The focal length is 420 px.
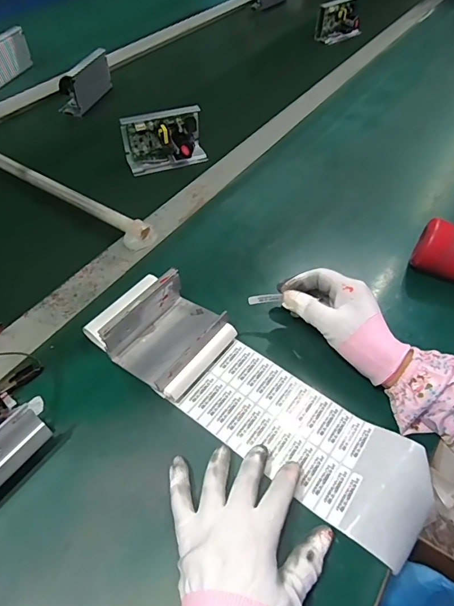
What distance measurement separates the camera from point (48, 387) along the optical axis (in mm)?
434

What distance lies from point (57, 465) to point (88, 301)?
0.20 meters

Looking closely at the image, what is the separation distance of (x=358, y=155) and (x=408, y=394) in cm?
44.7

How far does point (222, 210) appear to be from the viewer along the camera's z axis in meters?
0.62

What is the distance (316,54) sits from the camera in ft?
4.05

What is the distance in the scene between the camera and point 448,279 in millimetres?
525

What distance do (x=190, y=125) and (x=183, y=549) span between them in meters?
0.61

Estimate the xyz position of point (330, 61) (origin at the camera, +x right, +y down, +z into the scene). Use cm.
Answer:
(30.5, -71.5, 123.9)

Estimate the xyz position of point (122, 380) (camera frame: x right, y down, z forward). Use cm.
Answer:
(-10.9, 8.1, 43.6)

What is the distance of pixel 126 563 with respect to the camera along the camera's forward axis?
346 millimetres

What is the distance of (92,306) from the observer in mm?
502

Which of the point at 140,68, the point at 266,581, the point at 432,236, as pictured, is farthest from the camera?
the point at 140,68

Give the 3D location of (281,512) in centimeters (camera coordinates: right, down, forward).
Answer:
(4.2, 16.2, 32.5)

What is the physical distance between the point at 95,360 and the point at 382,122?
669 mm

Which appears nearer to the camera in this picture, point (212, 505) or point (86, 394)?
point (212, 505)

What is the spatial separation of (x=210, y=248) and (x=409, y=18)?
1.15 metres

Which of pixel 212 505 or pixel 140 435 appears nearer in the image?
pixel 212 505

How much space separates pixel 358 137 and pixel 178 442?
603mm

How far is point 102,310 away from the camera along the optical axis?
0.49 meters

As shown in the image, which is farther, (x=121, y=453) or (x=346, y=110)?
(x=346, y=110)

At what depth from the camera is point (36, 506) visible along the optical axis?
36.5 cm

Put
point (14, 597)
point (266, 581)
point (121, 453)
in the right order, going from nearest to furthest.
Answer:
point (266, 581), point (14, 597), point (121, 453)

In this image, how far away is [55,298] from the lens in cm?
51.0
